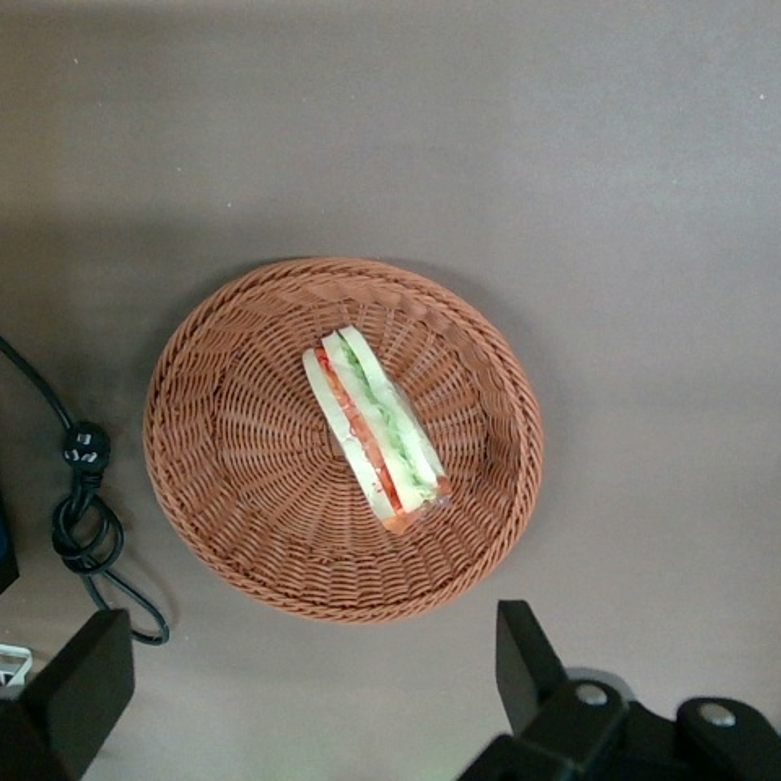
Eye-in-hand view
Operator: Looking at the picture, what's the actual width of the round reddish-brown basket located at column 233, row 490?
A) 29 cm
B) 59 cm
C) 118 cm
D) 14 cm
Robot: A)
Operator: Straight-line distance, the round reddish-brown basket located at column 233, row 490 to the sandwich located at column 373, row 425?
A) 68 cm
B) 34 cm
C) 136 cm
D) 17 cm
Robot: D)
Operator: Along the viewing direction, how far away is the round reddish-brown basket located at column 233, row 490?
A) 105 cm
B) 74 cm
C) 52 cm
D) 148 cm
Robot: C)
